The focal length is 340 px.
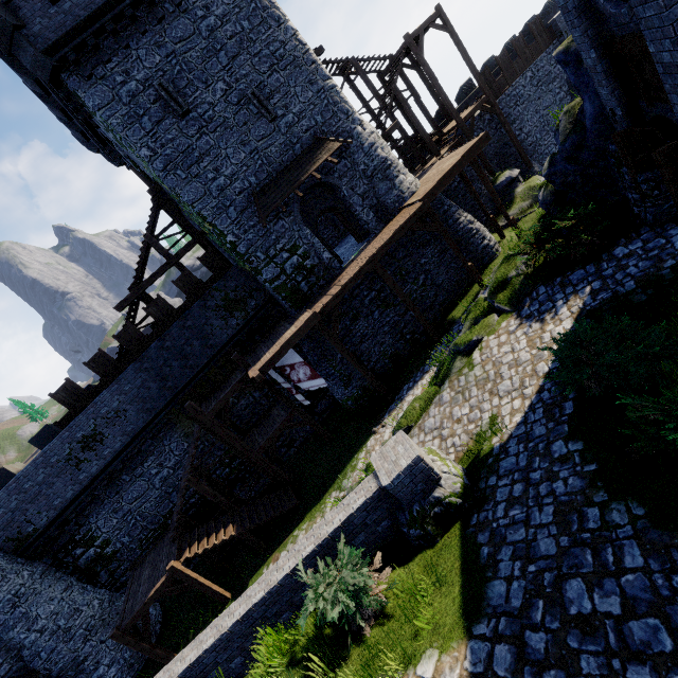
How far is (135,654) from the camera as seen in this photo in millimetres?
15875

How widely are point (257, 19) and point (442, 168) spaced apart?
1122 cm

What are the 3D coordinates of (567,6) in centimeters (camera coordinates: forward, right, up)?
(762, 513, 747)

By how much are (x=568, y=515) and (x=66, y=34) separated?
2196cm

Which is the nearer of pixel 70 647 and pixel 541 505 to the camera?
pixel 541 505

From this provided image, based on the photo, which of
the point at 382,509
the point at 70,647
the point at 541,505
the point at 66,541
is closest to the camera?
the point at 541,505

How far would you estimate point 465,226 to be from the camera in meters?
19.3

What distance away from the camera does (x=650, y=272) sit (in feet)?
26.4

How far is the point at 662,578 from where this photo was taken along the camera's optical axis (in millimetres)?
3686

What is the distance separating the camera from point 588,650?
361 centimetres

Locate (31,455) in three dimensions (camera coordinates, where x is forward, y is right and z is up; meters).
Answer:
(73.88, -67.06, -25.28)

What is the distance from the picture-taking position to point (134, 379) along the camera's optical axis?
1728 centimetres

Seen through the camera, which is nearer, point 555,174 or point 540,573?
point 540,573

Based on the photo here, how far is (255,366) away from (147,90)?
1294 cm

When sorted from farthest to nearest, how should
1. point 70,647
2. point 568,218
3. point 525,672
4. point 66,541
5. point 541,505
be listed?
point 66,541 > point 70,647 > point 568,218 > point 541,505 > point 525,672

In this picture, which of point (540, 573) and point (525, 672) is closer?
point (525, 672)

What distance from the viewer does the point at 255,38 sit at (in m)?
15.9

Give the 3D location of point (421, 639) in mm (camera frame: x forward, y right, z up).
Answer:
(4789, 1160, -4243)

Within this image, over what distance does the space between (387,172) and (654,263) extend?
537 inches

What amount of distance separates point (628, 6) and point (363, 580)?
11.2 m

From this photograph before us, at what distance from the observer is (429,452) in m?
8.00

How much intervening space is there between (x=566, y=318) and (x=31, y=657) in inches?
972

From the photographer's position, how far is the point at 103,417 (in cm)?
1689
